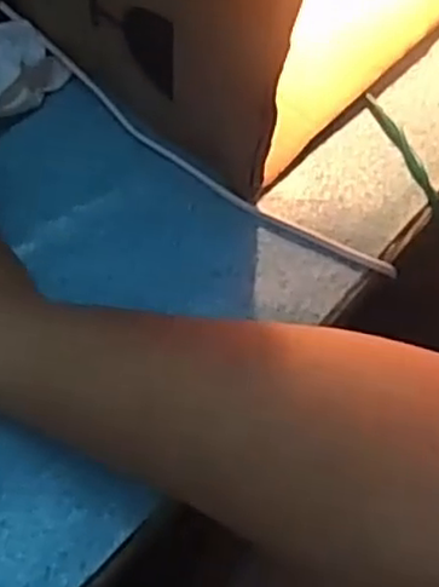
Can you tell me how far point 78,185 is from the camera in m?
0.421

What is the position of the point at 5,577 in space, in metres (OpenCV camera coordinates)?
(-0.085, 0.109, 0.339)

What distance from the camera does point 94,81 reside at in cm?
43.4

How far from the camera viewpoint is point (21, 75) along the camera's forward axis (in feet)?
1.378

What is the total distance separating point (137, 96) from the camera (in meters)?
0.413

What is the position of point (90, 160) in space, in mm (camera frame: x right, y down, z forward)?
(-70, -72, 428)

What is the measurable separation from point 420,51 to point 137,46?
0.185m

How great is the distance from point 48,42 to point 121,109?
0.062 m

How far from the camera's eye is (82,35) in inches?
16.25

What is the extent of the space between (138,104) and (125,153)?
2.8 cm

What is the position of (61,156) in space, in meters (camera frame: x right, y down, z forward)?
(-0.085, -0.074, 0.427)

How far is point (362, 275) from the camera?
408 mm

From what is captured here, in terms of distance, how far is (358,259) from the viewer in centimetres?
40.8

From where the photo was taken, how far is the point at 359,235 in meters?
0.418

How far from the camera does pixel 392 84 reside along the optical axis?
463 mm
